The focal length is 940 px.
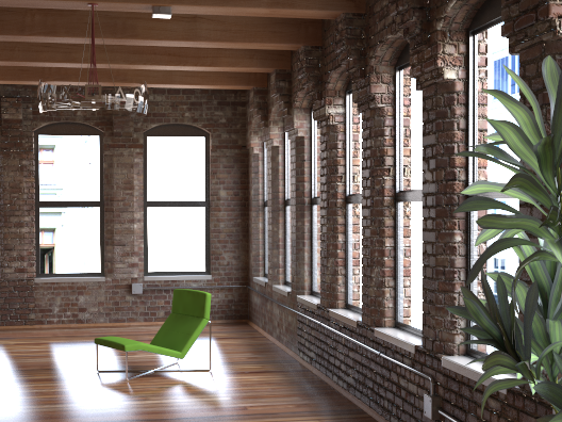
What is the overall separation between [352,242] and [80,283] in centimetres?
578

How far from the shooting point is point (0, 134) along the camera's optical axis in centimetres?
1287

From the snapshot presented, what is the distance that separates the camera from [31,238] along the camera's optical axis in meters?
13.0

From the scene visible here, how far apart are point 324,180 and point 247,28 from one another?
1.57 meters

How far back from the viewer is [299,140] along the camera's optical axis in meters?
10.2

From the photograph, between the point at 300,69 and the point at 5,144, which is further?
the point at 5,144

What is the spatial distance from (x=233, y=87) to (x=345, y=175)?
3.48m

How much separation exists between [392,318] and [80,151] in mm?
7245

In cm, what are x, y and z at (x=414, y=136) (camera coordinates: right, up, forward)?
(98, 54, 694)

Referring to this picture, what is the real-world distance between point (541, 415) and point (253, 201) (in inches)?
349

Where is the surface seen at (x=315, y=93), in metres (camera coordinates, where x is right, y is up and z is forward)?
(0.33, 1.10, 8.89)

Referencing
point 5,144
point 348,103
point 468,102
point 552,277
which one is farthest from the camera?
point 5,144

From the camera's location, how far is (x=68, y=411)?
7491mm

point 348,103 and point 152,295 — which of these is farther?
point 152,295

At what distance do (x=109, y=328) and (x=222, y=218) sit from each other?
7.28ft

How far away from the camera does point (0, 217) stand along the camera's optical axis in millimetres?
12944

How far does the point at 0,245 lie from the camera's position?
1294 cm

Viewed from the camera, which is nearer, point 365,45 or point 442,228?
point 442,228

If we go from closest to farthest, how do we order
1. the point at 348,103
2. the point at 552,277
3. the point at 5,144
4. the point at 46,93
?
the point at 552,277 < the point at 46,93 < the point at 348,103 < the point at 5,144

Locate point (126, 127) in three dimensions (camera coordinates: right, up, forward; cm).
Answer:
(-214, 115, 1311)

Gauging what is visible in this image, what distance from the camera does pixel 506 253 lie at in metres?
5.30

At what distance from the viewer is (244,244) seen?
1355 cm

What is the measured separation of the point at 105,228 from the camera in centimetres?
1325
